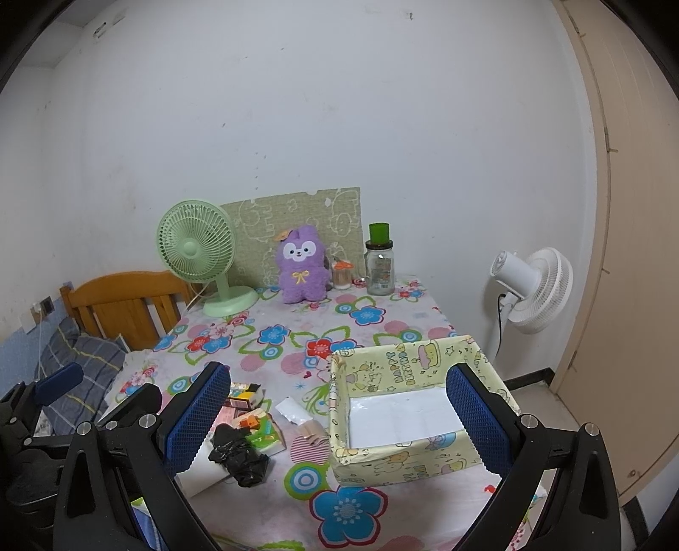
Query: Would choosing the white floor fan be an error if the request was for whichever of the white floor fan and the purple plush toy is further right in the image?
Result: no
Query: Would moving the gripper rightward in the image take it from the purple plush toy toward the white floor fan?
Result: yes
